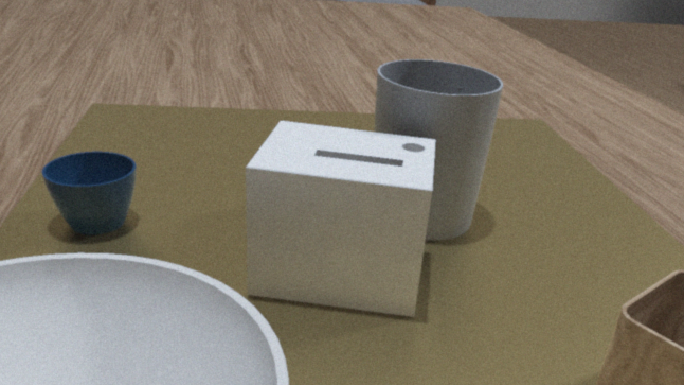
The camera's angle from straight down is 64°.
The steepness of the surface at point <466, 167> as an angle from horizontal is 87°.
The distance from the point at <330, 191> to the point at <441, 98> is 10 centimetres.
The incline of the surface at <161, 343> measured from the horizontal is 37°.
